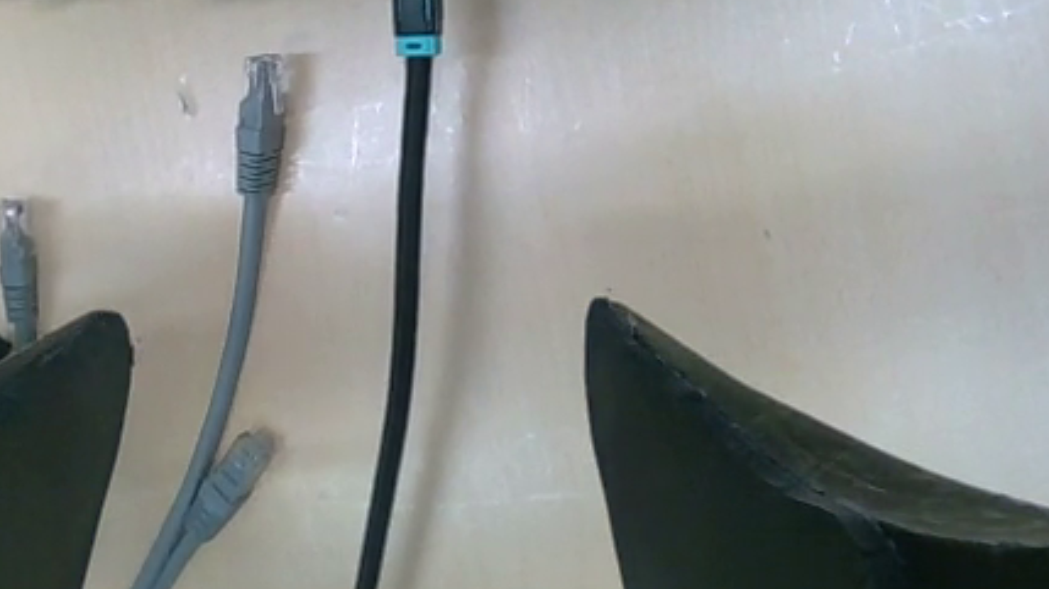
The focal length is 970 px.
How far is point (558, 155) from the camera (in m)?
0.271
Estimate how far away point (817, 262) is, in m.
0.248
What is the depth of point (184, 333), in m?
0.323
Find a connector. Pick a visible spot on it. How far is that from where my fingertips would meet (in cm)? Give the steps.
Where the fingertips would meet: pixel (354, 327), depth ≈ 14.9 cm
Connector: pixel (262, 116), depth ≈ 28.6 cm
Forward = object depth - fingertip depth = 28.6 - 14.9 = 13.7 cm
Right of the fingertips ≈ -3.2 cm
Down from the fingertips ≈ -4.5 cm
Total distance = √(forward² + right² + down²) = √(13.7² + (-3.2)² + (-4.5)²) = 14.8 cm
